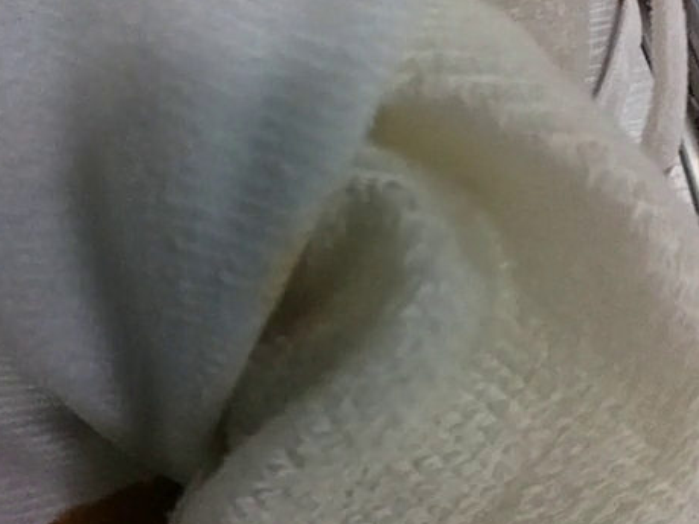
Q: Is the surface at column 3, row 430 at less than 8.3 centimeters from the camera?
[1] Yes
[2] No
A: 1
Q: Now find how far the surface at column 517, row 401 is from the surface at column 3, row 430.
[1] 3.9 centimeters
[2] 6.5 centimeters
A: 2
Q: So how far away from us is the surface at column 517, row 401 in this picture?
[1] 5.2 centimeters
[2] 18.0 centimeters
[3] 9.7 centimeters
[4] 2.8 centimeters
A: 1
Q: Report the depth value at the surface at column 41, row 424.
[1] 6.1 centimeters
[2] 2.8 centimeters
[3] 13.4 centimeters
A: 1
